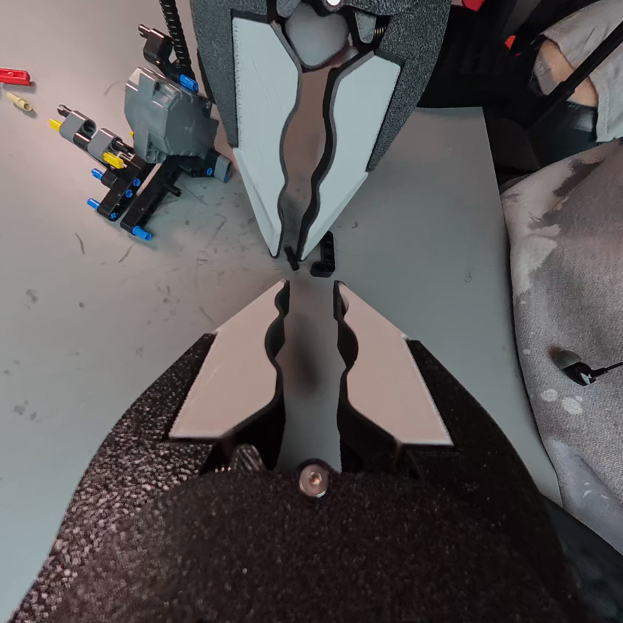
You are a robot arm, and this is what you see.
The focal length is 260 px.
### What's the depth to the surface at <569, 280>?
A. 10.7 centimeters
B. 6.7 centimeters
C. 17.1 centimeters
C. 17.1 centimeters

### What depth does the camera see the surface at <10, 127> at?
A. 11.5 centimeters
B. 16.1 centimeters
B. 16.1 centimeters

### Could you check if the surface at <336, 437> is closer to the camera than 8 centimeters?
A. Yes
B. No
B. No

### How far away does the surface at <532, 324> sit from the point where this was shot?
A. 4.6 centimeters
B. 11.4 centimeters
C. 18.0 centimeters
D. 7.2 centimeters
C. 18.0 centimeters

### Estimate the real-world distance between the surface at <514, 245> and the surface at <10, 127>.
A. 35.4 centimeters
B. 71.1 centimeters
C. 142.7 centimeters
A. 35.4 centimeters

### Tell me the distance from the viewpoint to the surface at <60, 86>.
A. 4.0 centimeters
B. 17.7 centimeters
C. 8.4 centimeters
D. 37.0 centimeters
B. 17.7 centimeters

